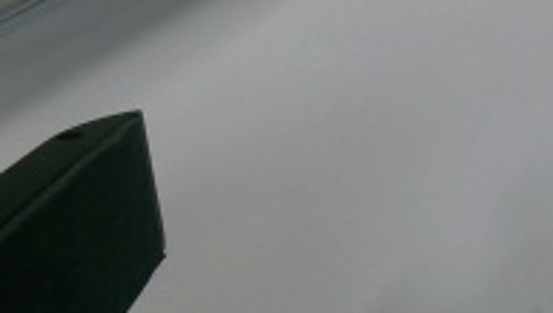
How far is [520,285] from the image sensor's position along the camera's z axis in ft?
0.475

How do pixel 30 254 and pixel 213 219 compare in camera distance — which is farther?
pixel 213 219

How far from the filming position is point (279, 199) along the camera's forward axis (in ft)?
0.564

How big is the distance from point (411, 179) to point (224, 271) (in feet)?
0.180

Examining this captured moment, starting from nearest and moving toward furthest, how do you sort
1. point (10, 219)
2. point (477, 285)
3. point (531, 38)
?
point (10, 219), point (477, 285), point (531, 38)

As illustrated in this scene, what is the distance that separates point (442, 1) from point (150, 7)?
0.102m

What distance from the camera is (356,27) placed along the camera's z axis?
207 millimetres

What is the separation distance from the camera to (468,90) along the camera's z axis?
184 millimetres

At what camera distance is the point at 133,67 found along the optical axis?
0.692ft

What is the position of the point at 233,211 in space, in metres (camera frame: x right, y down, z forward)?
(-0.011, 0.015, 0.172)

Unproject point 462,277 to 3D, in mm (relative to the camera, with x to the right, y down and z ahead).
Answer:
(46, 30, 149)

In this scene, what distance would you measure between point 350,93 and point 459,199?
49 mm

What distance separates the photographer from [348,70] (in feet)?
0.645

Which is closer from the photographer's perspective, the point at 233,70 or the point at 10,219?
the point at 10,219

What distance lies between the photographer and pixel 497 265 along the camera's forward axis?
14.9 cm

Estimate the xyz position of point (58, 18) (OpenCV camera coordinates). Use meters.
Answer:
(-0.073, -0.047, 0.231)

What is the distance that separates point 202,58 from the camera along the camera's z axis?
20.9cm

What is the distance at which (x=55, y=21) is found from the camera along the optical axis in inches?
9.06

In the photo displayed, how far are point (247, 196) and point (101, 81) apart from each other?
68 mm

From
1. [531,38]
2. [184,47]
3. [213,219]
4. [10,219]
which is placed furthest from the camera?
[184,47]

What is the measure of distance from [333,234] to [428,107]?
0.165 feet

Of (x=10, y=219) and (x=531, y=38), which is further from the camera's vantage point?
(x=531, y=38)

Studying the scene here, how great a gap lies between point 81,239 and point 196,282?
81 millimetres
